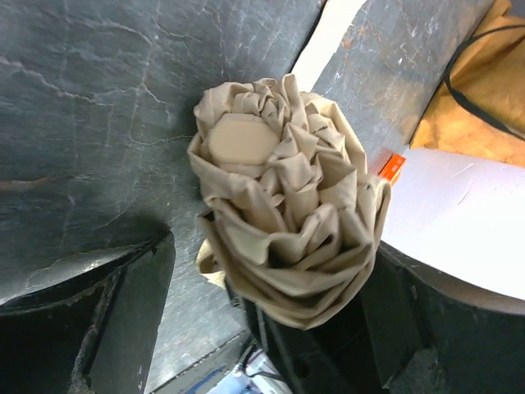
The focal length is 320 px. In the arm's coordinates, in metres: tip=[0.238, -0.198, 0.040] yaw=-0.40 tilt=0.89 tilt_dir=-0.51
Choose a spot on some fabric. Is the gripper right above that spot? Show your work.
Fabric: at (294, 227)
Spot straight below the gripper: (209, 201)
Error right in the picture ≈ -0.009 m (as if seen from straight overhead; perspective puts the point's pixel right of the landing spot)
Error up in the picture ≈ 0.047 m (as if seen from straight overhead; perspective puts the point's pixel below the landing spot)
Picture right, in the arm's axes = (cos(yaw), sin(yaw)) = (cos(-0.40), sin(-0.40)) = (0.921, -0.389)
Picture up, in the arm's axes = (-sin(yaw), cos(yaw)) = (0.389, 0.921)
Move = error right · picture right + error up · picture up = -0.009 · (0.921, -0.389) + 0.047 · (0.389, 0.921) = (0.010, 0.047) m
Goal = tip + move = (0.238, -0.198) + (0.010, 0.047) = (0.248, -0.151) m
Length of the move = √(0.010² + 0.047²) = 0.048 m
Lined up (within 0.02 m)? 0.048 ≥ 0.02, so no
